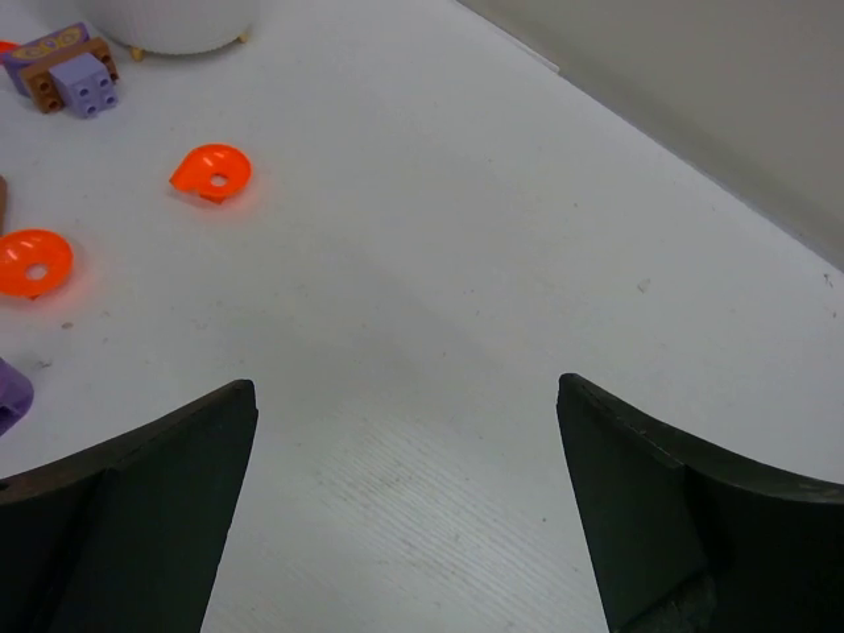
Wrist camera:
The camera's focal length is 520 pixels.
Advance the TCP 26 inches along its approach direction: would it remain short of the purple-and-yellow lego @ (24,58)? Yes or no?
no
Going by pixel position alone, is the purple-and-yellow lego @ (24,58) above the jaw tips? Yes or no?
Yes.
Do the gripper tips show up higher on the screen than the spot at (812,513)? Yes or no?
Yes.
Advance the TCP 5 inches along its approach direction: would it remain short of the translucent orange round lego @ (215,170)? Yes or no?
yes
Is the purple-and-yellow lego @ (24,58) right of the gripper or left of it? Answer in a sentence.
The purple-and-yellow lego @ (24,58) is positioned to the gripper's left.
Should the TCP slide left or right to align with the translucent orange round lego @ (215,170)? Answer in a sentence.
To bring the tool in line with the translucent orange round lego @ (215,170), nudge it left.
